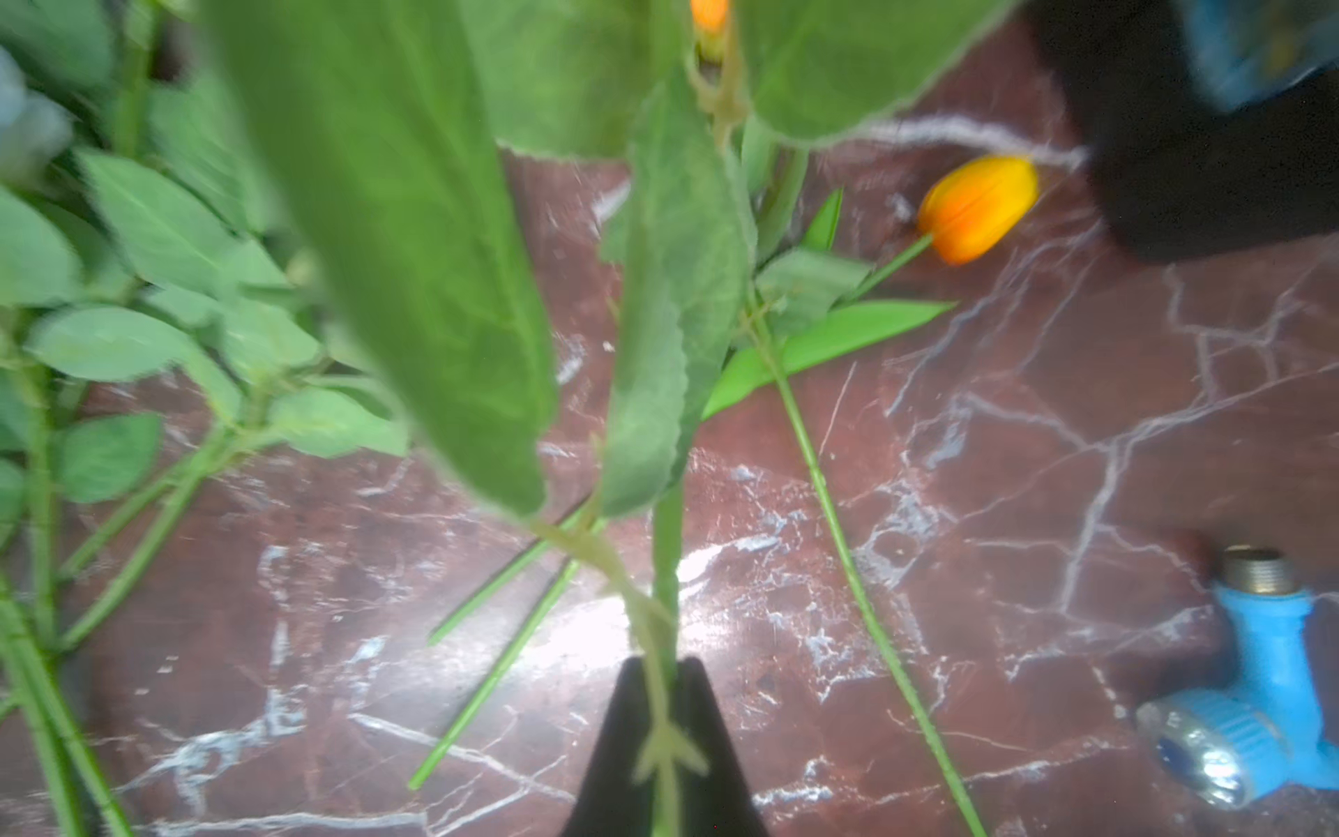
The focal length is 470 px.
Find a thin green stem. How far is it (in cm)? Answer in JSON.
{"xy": [769, 353], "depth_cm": 21.5}
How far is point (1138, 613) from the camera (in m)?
0.233
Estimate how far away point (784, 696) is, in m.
0.234
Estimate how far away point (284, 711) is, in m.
0.234
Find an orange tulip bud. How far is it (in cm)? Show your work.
Location: (983, 199)
Opposite edges: (954, 170), (1005, 234)
Size in pixels = √((1005 - 954)² + (234 - 170)²) = 82 px
Real size ≈ 3.4 cm
Distance from the camera = focal length · real size / size in pixels = 470 · 3.4 / 82 = 19.5 cm
